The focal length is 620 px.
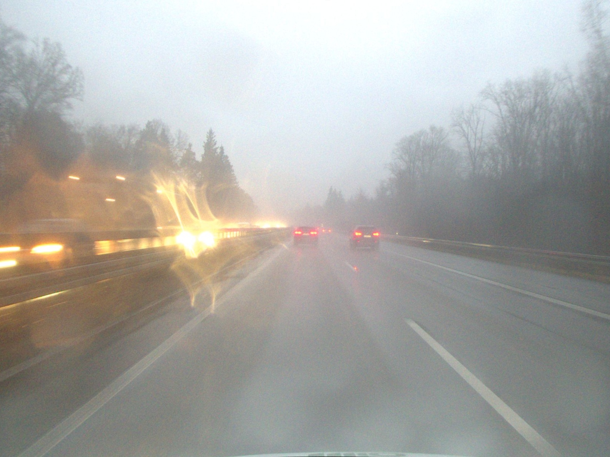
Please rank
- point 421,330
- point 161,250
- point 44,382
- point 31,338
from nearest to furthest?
point 44,382
point 31,338
point 421,330
point 161,250

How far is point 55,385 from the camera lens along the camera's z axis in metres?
6.12

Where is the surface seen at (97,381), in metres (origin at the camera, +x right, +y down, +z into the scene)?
(-2.02, 1.42, 6.08)

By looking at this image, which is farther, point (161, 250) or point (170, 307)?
point (161, 250)

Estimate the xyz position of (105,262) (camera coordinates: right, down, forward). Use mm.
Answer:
(-3573, 593, 11187)

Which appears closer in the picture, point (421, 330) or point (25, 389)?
point (25, 389)

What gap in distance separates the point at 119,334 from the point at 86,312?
573 millimetres

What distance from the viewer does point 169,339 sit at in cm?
827

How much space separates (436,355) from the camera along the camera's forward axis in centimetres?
756

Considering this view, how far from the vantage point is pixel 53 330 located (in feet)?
25.6

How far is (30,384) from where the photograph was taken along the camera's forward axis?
6.11 m

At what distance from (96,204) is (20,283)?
27913mm

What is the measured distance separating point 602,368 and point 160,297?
25.9ft

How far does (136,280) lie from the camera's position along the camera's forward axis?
47.4 feet

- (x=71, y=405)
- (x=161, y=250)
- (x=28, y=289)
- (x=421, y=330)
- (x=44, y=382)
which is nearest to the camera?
(x=71, y=405)

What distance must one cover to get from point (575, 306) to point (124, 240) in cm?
926

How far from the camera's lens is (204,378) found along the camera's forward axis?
6348mm

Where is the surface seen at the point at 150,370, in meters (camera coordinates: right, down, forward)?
(-1.65, 1.45, 6.63)

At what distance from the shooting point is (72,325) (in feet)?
27.1

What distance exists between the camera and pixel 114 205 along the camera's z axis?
3474cm

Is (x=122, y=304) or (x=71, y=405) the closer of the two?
(x=71, y=405)

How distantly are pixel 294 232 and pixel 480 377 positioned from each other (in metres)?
39.9

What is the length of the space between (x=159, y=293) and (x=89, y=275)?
2.17m
